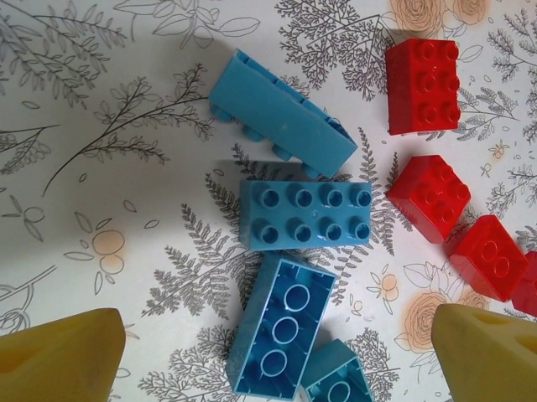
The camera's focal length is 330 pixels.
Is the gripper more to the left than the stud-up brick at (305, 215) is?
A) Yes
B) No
A

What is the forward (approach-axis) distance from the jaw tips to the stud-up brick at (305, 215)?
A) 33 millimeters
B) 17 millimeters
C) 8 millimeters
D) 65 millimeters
D

